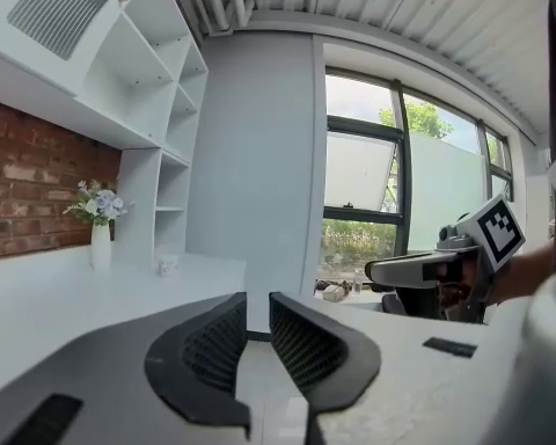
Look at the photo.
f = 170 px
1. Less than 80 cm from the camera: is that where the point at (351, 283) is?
Nope
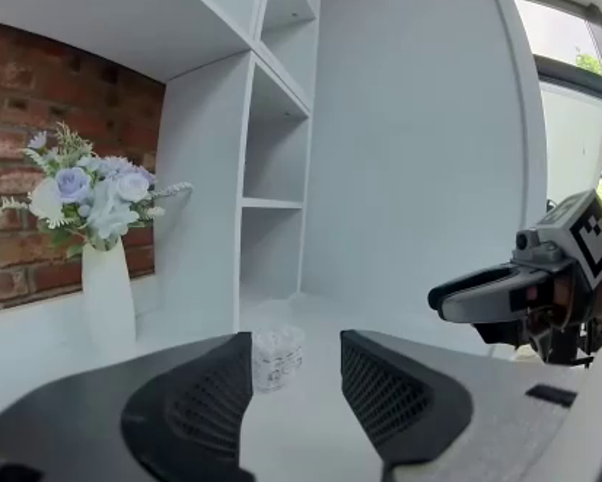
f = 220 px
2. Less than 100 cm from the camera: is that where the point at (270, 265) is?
Yep
